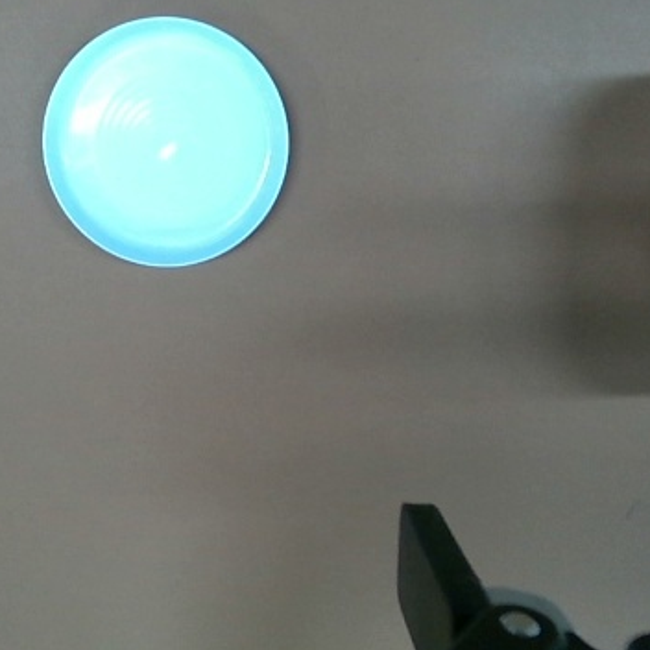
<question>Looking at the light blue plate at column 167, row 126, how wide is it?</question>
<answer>185 millimeters.</answer>
